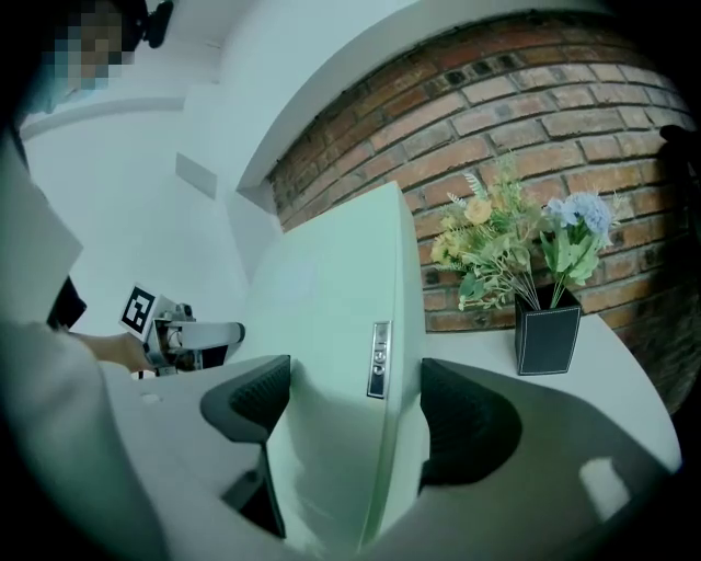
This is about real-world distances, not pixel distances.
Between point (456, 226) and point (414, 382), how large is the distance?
0.252m

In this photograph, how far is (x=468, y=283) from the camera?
0.795ft

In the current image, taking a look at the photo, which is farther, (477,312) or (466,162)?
(477,312)

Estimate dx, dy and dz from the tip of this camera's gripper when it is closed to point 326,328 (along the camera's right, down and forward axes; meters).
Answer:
(-0.009, -0.023, -0.013)

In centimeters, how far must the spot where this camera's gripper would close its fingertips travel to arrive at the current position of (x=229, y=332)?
14.1

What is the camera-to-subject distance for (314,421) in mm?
70

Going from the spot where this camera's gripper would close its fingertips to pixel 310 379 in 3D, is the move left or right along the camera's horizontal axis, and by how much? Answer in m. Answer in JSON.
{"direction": "left", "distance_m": 0.018}

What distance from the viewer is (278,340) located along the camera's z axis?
0.108 meters

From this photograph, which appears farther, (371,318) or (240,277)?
(240,277)

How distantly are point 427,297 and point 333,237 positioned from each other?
33.2 cm

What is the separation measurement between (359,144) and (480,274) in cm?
40.7

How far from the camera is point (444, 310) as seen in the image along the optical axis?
14.24 inches

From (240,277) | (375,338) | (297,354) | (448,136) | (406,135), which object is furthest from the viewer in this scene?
(240,277)

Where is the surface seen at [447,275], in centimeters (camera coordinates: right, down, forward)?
(20.5, -0.2, 33.7)

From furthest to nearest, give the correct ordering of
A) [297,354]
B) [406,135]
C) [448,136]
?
1. [406,135]
2. [448,136]
3. [297,354]

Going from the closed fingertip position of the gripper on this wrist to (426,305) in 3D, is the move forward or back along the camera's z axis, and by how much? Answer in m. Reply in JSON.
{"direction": "forward", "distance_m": 0.278}

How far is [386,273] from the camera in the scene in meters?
0.089

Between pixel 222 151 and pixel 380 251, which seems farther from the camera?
pixel 222 151

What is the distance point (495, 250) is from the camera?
0.671 ft

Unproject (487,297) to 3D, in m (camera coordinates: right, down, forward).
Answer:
(0.211, 0.034, 0.219)

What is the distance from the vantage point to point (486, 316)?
304 millimetres

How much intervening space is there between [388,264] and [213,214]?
0.825 m

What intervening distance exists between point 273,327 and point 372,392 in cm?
8.9

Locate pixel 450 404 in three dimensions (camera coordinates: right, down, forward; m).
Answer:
(0.040, 0.053, 0.052)

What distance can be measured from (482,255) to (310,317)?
0.867 ft

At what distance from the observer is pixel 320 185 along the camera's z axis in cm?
47.1

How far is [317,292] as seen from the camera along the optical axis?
107 mm
